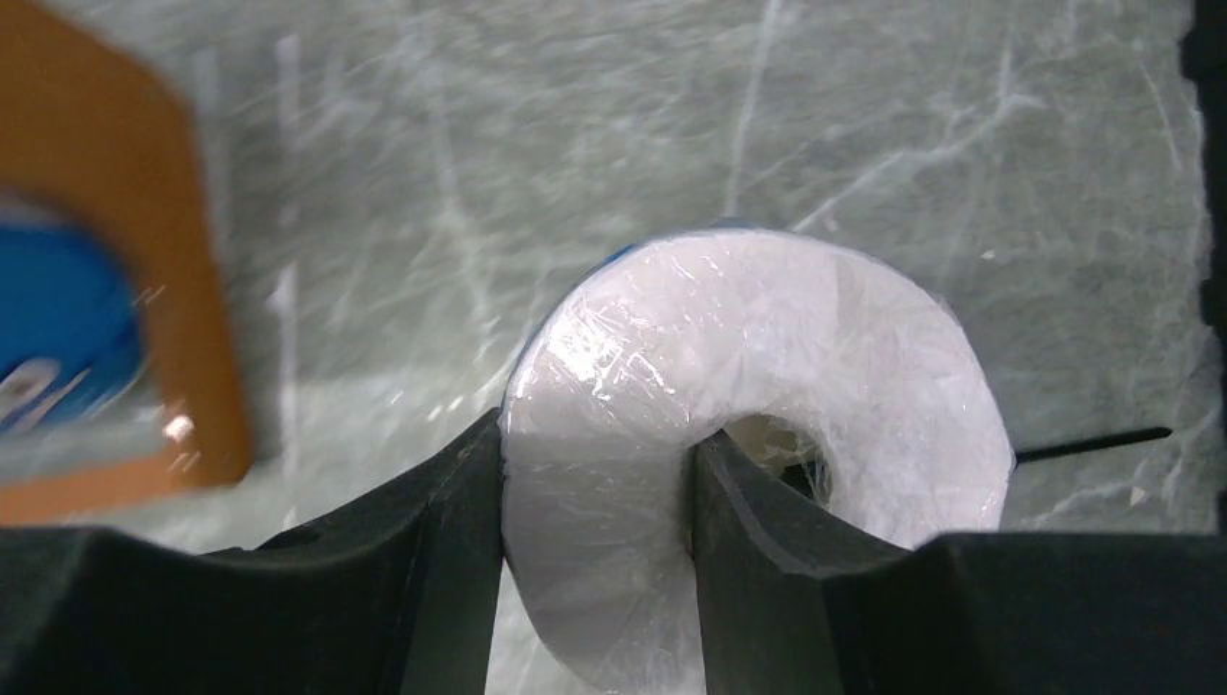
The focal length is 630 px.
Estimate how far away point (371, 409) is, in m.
0.295
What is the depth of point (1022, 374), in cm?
29.8
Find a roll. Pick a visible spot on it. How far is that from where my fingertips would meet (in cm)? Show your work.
Where the fingertips would meet: pixel (600, 423), depth ~ 14.9 cm
Roll: pixel (734, 325), depth ~ 12.5 cm
Forward = object depth - fingertip depth = 12.5 - 14.9 = -2.4 cm
Right of the fingertips ~ 2.7 cm
Down from the fingertips ~ -2.3 cm
Straight-line distance = sqrt(forward**2 + right**2 + down**2) = sqrt((-2.4)**2 + 2.7**2 + (-2.3)**2) = 4.3 cm
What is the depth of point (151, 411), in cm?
29.1
